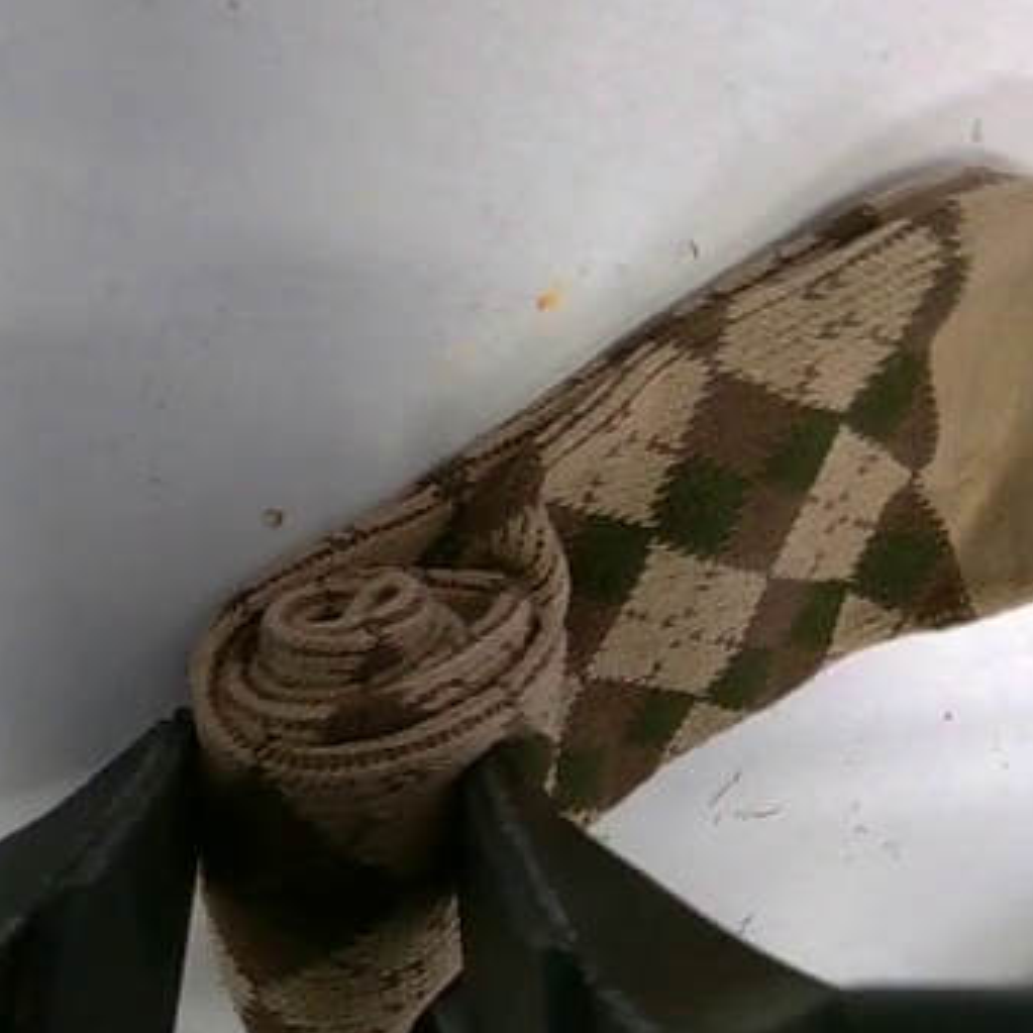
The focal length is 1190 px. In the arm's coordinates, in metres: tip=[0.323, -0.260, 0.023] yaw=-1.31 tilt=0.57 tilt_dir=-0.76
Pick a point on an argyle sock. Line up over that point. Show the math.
Argyle sock: at (773, 468)
Going straight down, the gripper lands at: (327, 751)
Error right in the picture: about 0.070 m
Error up in the picture: about 0.024 m
Picture right, in the arm's axes = (cos(yaw), sin(yaw)) = (cos(-1.31), sin(-1.31)) = (0.258, -0.966)
Picture up, in the arm's axes = (-sin(yaw), cos(yaw)) = (0.966, 0.258)
Move = error right * picture right + error up * picture up = 0.070 * (0.258, -0.966) + 0.024 * (0.966, 0.258) = (0.041, -0.061) m
Target = tip + move = (0.323, -0.260) + (0.041, -0.061) = (0.364, -0.321) m
Length of the move = sqrt(0.041^2 + (-0.061)^2) = 0.073 m
Lined up before moving (within 0.02 m)? 0.073 >= 0.02, so no
